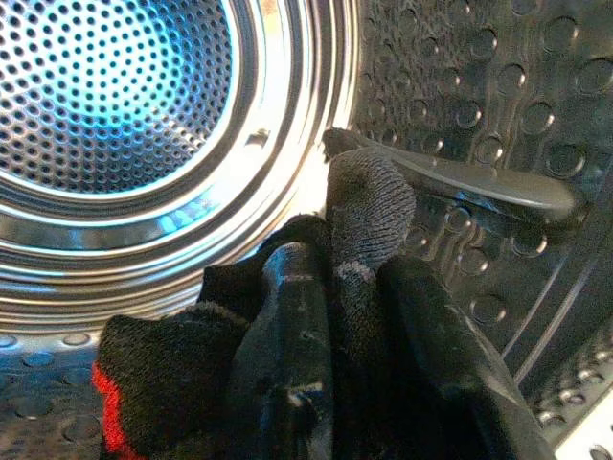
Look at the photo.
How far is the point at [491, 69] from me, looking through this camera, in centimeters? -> 30.9 cm.
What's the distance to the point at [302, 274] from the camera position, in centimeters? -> 7.7 cm.
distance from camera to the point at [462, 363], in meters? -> 0.058 m.
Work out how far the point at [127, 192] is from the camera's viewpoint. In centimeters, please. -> 47.1 cm.
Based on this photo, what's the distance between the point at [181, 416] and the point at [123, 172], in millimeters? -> 438 mm.
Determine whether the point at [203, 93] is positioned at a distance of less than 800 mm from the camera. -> Yes.
